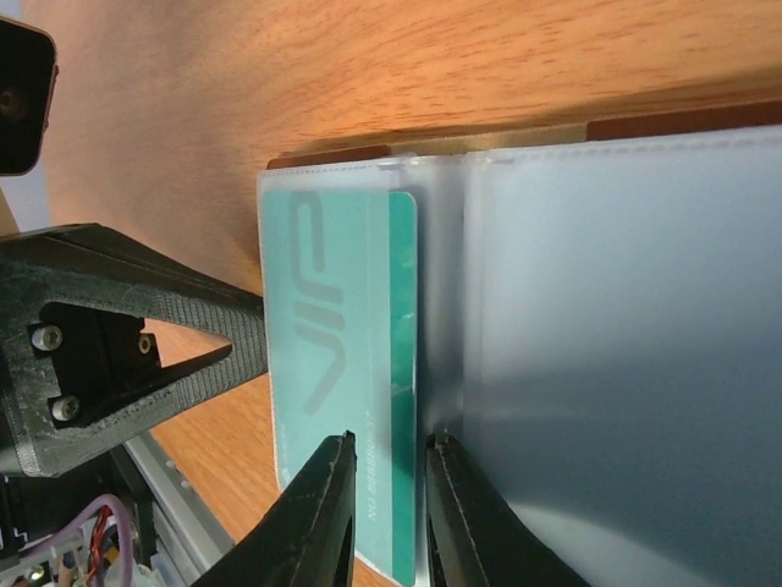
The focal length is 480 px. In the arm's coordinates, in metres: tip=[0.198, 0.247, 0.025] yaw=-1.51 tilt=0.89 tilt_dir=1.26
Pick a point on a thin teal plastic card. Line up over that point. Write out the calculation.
Thin teal plastic card: pixel (337, 247)
Where the gripper would land: (399, 456)
Offset right in the picture ≈ -0.019 m
Offset up in the picture ≈ 0.040 m
Picture right, in the arm's axes = (cos(yaw), sin(yaw)) = (cos(-1.51), sin(-1.51)) = (0.061, -0.998)
Picture up, in the arm's axes = (-sin(yaw), cos(yaw)) = (0.998, 0.061)
Move = offset right · picture right + offset up · picture up = -0.019 · (0.061, -0.998) + 0.040 · (0.998, 0.061) = (0.039, 0.021) m
New position = tip + move = (0.198, 0.247) + (0.039, 0.021) = (0.237, 0.268) m
Distance to move = √(0.039² + 0.021²) = 0.044 m
Lined up already (within 0.02 m)? 0.044 ≥ 0.02, so no
